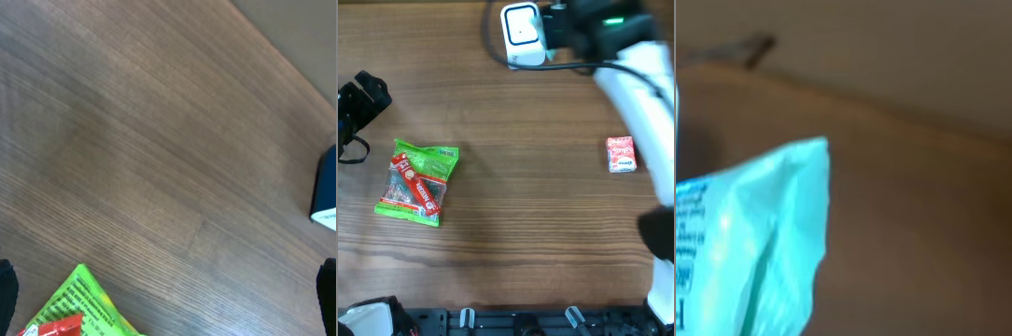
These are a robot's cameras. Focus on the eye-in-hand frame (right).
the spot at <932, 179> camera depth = 18.8 in
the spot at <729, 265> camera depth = 2.7 in
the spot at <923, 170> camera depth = 18.8 in
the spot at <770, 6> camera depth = 15.3 in
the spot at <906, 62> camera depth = 17.7 in
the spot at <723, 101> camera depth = 16.4 in
